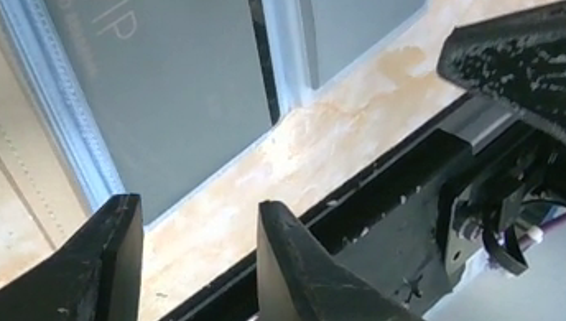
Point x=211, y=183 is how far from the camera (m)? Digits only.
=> 0.228
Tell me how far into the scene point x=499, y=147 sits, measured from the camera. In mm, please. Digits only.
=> 368
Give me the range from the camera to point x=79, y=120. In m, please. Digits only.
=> 0.173
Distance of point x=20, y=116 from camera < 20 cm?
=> yep
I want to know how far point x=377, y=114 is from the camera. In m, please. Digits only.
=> 0.280
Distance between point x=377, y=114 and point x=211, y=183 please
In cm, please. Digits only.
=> 8.2
